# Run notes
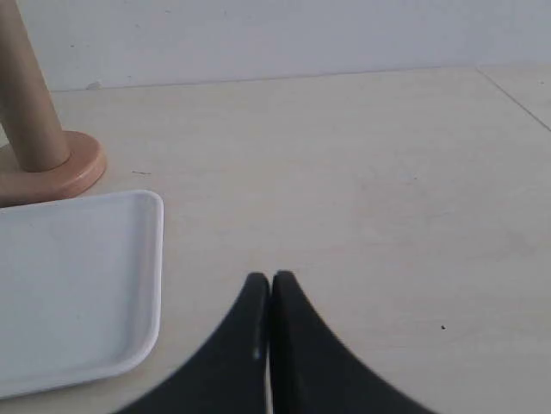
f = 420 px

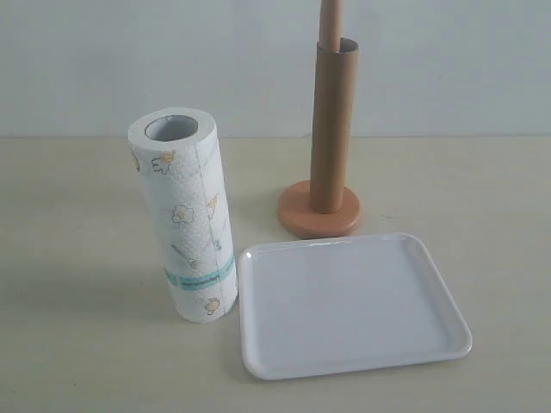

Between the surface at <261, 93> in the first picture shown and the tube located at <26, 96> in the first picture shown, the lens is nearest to the tube located at <26, 96> in the first picture shown.
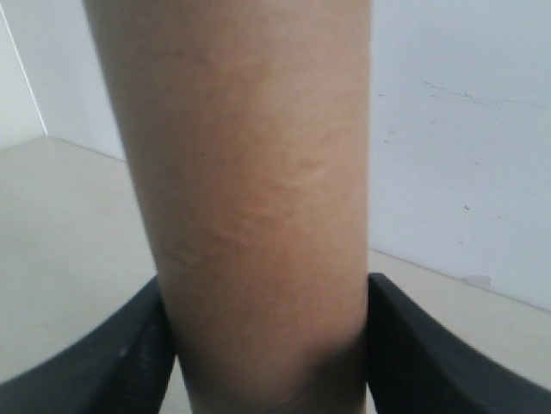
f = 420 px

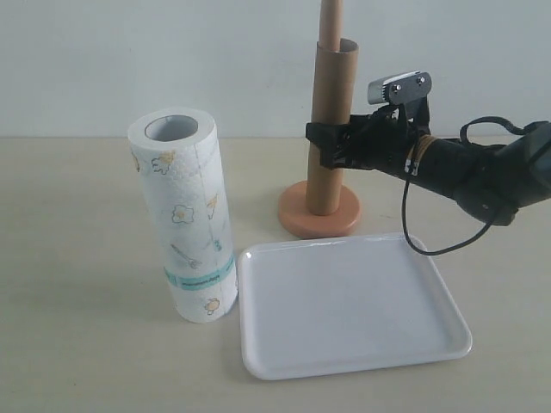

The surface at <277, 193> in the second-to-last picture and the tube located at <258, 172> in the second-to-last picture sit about 0.5 centimetres from each other.
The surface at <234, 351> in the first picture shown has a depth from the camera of 7.7 centimetres.
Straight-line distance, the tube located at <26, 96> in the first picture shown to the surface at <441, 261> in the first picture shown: 38.2 centimetres.
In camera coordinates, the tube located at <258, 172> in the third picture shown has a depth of 6.6 centimetres.
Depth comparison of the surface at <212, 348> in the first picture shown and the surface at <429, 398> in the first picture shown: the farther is the surface at <429, 398> in the first picture shown.
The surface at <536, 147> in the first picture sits 46.6 centimetres from the camera.
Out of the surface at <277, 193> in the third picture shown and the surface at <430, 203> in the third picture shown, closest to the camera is the surface at <277, 193> in the third picture shown.
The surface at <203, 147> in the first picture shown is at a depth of 49.1 centimetres.
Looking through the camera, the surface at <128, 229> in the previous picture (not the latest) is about 48.4 centimetres away.
